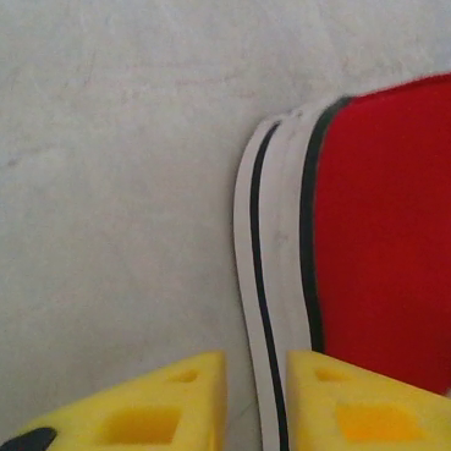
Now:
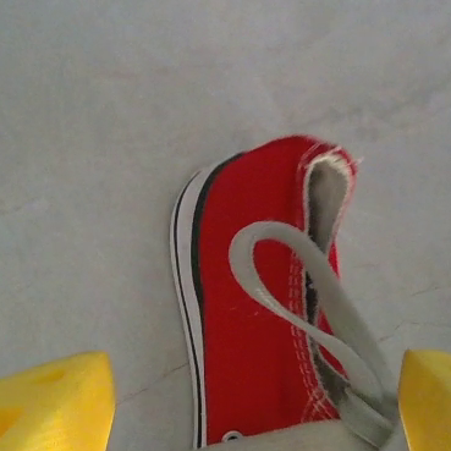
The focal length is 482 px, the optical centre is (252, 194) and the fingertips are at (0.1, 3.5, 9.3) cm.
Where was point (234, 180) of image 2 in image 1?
[366, 129]
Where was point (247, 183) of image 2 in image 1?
[401, 136]
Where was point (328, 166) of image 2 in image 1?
out of view
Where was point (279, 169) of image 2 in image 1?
out of view
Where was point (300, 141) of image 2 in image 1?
out of view
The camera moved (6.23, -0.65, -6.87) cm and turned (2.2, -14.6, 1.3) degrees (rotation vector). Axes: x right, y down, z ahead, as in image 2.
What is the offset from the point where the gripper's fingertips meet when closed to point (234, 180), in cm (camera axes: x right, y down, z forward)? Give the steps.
In image 1: (366, 129)
Lens distortion: small
Without the rotation = (366, 129) rotated by (-2.2, 14.6, -1.3) degrees = (505, 138)
Disparity in x = 505 - 234 = 271 px
Pixels from centre = 505 - 252 = 253 px
Depth = (focal length · move right - pixels from centre · move ahead) / disparity = (482 · 6.23 - 253 · (-6.87)) / 271 = (3002.86 - (-1738.11)) / 271 = 4740.97 / 271 = 17.5 cm
Right of the camera = (x - centre x) · depth / focal length = (234 - 252) · 17.5 / 482 = -0.7 cm
Down from the camera = (y - centre y) · depth / focal length = (180 - 194) · 17.5 / 482 = -0.5 cm
Offset = (right, down, depth) - fingertips = (-0.7, -0.5, 17.5) - (0.1, 3.5, 9.3) = (-0.8, -4.0, 8.2) cm
Would the fingertips close on that exact spot? no
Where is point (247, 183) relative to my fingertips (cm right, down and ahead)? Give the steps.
In image 1: (401, 136)
Lens distortion: small
Without the rotation = (401, 136) rotated by (-2.2, 14.6, -1.3) degrees = (548, 144)
Disparity in x = 548 - 247 = 301 px
Pixels from centre = 548 - 252 = 296 px
Depth = (focal length · move right - pixels from centre · move ahead) / disparity = (482 · 6.23 - 296 · (-6.87)) / 301 = (3002.86 - (-2033.52)) / 301 = 5036.38 / 301 = 16.7 cm
Right of the camera = (x - centre x) · depth / focal length = (247 - 252) · 16.7 / 482 = -0.2 cm
Down from the camera = (y - centre y) · depth / focal length = (183 - 194) · 16.7 / 482 = -0.4 cm
Offset = (right, down, depth) - fingertips = (-0.2, -0.4, 16.7) - (0.1, 3.5, 9.3) = (-0.3, -3.9, 7.4) cm
Would the fingertips close on that exact spot? no
